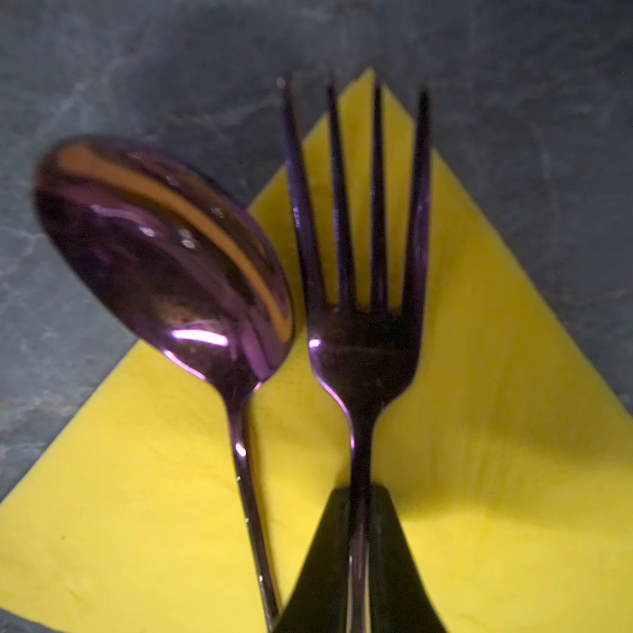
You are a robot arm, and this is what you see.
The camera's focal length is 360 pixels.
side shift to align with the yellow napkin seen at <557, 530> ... Right by 52 millimeters
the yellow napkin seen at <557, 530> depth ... 90 millimeters
